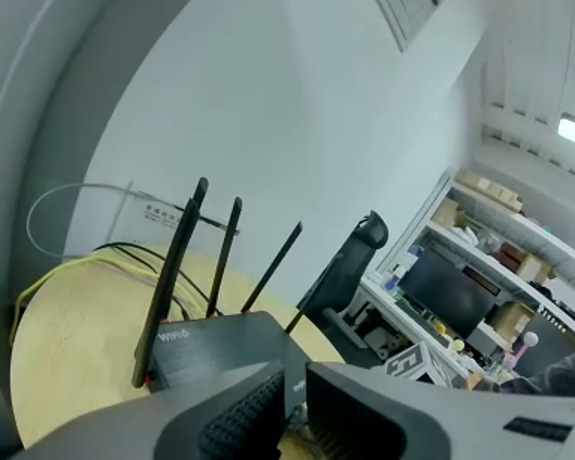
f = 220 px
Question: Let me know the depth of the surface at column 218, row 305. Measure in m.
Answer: 0.428 m

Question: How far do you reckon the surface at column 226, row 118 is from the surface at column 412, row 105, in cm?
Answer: 77.8 cm

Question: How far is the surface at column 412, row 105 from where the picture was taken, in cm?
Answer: 80.4 cm

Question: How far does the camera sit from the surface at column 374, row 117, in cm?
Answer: 72.8 cm

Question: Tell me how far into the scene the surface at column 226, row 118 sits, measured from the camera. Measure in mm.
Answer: 490 mm

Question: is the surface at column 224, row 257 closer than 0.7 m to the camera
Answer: Yes

